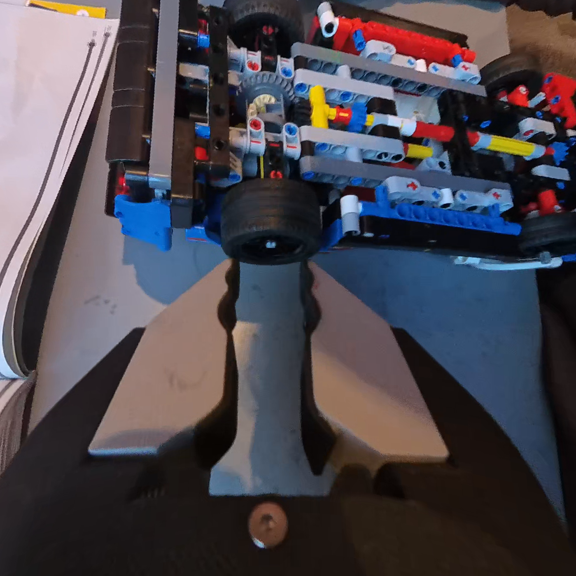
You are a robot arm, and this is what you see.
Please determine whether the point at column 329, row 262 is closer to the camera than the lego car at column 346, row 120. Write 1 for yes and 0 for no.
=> 0
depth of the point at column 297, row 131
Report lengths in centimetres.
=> 14.4cm
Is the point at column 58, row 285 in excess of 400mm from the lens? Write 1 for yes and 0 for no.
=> 0
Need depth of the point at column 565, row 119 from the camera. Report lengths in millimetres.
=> 207mm
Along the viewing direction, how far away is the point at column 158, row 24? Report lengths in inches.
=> 5.4in
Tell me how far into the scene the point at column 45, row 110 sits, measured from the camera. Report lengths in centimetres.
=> 20.0cm
